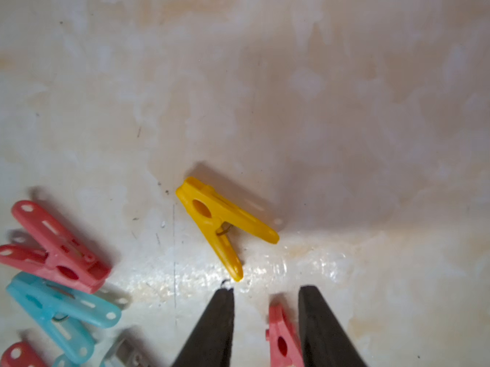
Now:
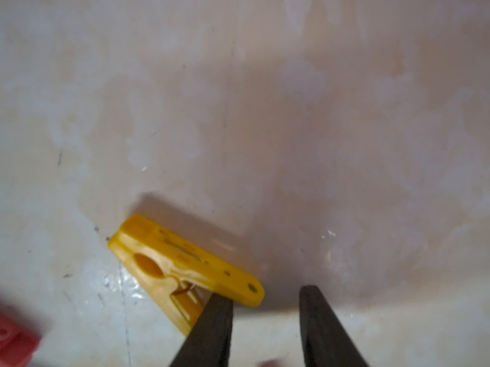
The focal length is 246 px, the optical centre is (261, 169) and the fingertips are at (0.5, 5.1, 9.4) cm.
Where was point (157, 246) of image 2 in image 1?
[207, 196]
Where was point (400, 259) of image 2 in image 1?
[378, 213]
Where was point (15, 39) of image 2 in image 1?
[119, 53]
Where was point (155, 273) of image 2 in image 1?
[206, 214]
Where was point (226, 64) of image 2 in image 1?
[254, 71]
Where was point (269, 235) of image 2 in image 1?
[282, 192]
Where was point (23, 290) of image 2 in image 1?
[103, 229]
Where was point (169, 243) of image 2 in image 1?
[215, 196]
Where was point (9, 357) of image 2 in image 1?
[94, 274]
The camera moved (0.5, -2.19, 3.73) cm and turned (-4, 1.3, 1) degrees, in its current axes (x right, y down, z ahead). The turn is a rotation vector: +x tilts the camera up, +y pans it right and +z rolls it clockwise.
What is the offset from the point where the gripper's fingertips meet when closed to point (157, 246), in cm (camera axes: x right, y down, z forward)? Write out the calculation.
Match in image 1: (207, 196)
Lens distortion: small
With the camera's turn undone = (207, 196) rotated by (4, -1.3, -1) degrees = (202, 180)
Disparity in y = 180 − 246 = -66 px
Pixels from centre = 180 − 169 = 11 px
Depth = (focal length × move down − pixels from centre × move ahead) ÷ disparity = (246 × (-2.19) − 11 × 3.73) ÷ (-66) = (-538.74 − 41.03) ÷ (-66) = -579.77 ÷ (-66) = 8.8 cm
Right of the camera ≈ -3.7 cm
Down from the camera ≈ 2.6 cm
Offset = (right, down, depth) − fingertips = (-3.7, 2.6, 8.8) − (0.5, 5.1, 9.4) = (-4.2, -2.5, -0.6) cm
Between the fingers? no
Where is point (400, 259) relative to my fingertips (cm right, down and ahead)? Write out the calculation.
Match in image 1: (378, 213)
Lens distortion: small
With the camera's turn undone = (378, 213) rotated by (4, -1.3, -1) degrees = (371, 193)
Disparity in y = 193 − 259 = -66 px
Pixels from centre = 193 − 169 = 24 px
Depth = (focal length × move down − pixels from centre × move ahead) ÷ disparity = (246 × (-2.19) − 24 × 3.73) ÷ (-66) = (-538.74 − 89.52) ÷ (-66) = -628.26 ÷ (-66) = 9.5 cm
Right of the camera ≈ 5.4 cm
Down from the camera ≈ 3.3 cm
Offset = (right, down, depth) − fingertips = (5.4, 3.3, 9.5) − (0.5, 5.1, 9.4) = (4.9, -1.8, 0.1) cm
Between the fingers? maybe
